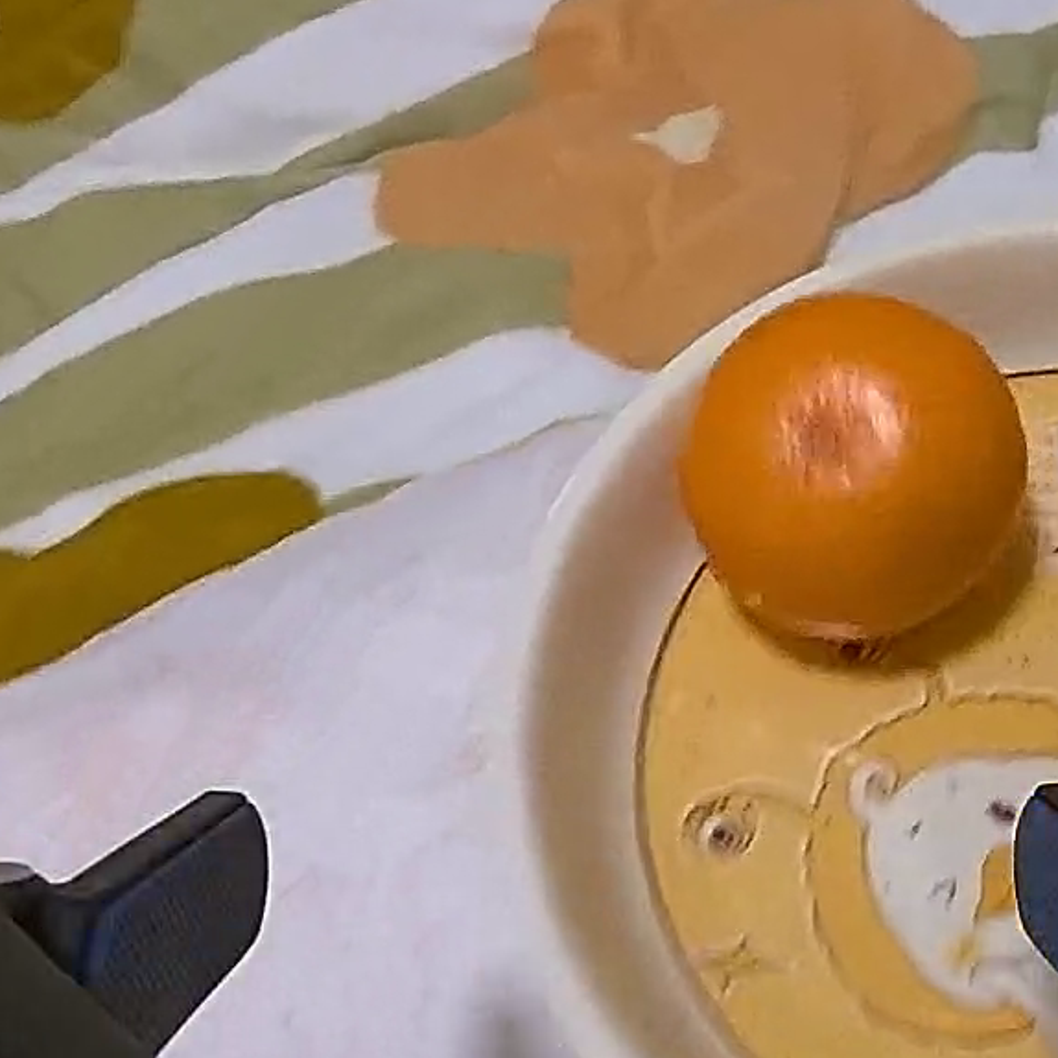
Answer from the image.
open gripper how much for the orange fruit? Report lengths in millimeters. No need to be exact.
Around 59 mm
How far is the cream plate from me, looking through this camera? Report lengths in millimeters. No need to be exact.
Around 225 mm
